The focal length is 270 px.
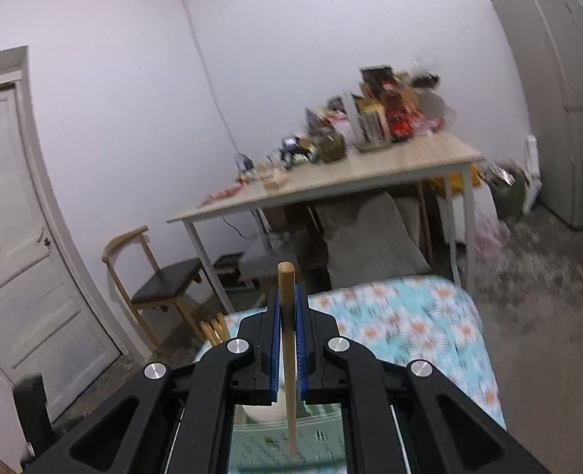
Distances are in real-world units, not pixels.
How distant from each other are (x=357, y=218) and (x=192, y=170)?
1294mm

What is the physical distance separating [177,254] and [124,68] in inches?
55.60

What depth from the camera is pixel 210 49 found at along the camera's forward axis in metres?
1.975

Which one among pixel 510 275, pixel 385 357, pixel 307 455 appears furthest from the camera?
pixel 510 275

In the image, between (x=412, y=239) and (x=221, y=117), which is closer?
(x=412, y=239)

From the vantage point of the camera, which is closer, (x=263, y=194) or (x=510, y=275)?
(x=263, y=194)

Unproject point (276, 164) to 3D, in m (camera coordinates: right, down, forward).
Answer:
(-0.087, -0.408, 1.485)

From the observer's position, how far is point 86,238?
1.129 metres

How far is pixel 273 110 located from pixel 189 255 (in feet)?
4.375

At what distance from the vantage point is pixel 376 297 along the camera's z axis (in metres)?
0.549

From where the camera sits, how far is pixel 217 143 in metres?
2.176

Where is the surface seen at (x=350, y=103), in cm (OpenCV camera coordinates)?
(28.0, -62.4, 113.5)

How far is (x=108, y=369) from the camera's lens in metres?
1.290

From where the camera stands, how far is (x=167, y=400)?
0.204ft

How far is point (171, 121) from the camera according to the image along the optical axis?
1739 mm

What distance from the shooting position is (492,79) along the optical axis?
1.292m

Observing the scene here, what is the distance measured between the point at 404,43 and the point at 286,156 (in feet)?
4.303

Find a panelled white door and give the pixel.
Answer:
(5,224)
